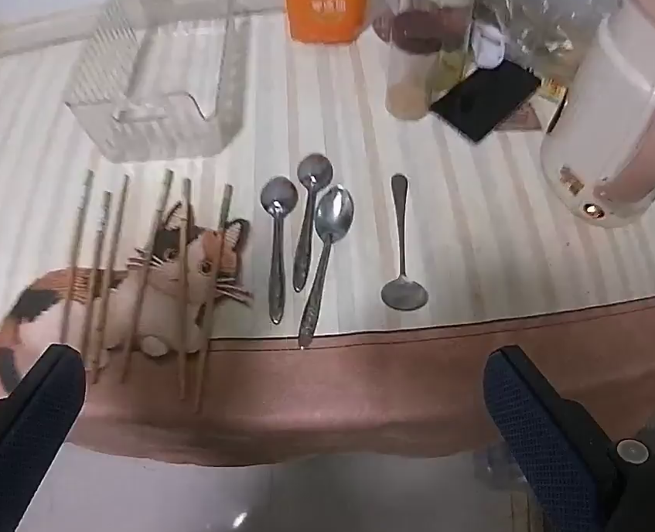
Q1. Now find how far point (140, 486) is from point (464, 313).
A. 472 millimetres
B. 2057 millimetres
C. 985 millimetres
D. 4294 millimetres
A1. C

Q2. Now find how far point (541, 444) is from point (250, 73).
A. 2284 millimetres
B. 1147 millimetres
C. 576 millimetres
D. 4545 millimetres
A2. C

Q3. Now find how far point (525, 226) is from point (332, 184).
A. 214 millimetres
B. 110 millimetres
A3. A

Q4. How far is point (363, 400) from where the picture was taken?
A. 1035 millimetres
B. 649 millimetres
C. 255 millimetres
D. 407 millimetres
A4. D

